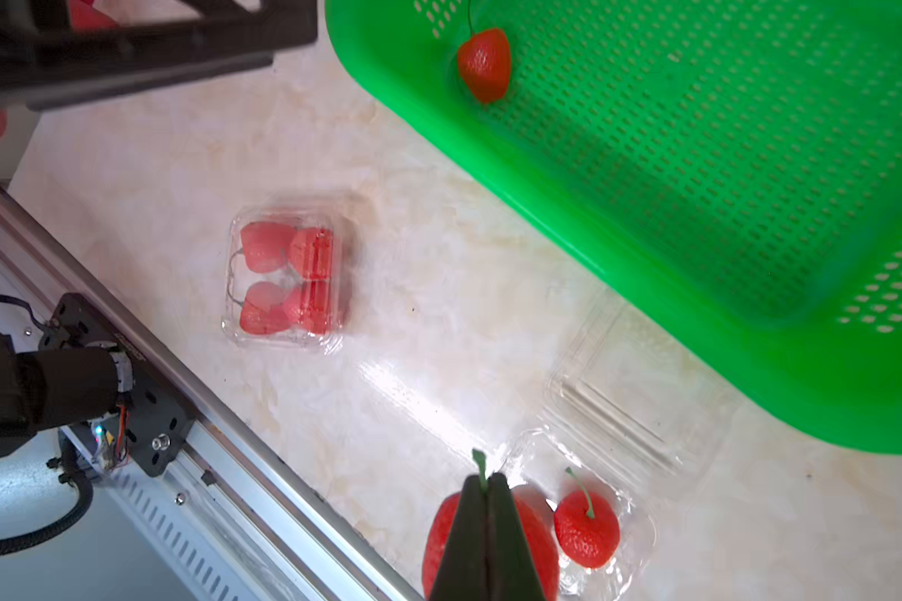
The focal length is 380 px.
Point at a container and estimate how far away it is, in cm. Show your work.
Position in the image: (287, 262)
Edge pixels: (282, 346), (294, 204)
Size in pixels = √((294 − 282)² + (346 − 204)²) = 143 px
Real size ≈ 11.8 cm
Depth = focal length × real size / size in pixels = 380 × 11.8 / 143 = 31.4 cm
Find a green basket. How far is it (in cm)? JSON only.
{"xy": [752, 131], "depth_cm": 25.3}
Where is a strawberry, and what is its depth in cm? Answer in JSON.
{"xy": [586, 522], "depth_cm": 24.0}
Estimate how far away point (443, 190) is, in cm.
31.0
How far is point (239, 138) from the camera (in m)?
0.367
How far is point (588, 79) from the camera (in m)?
0.283
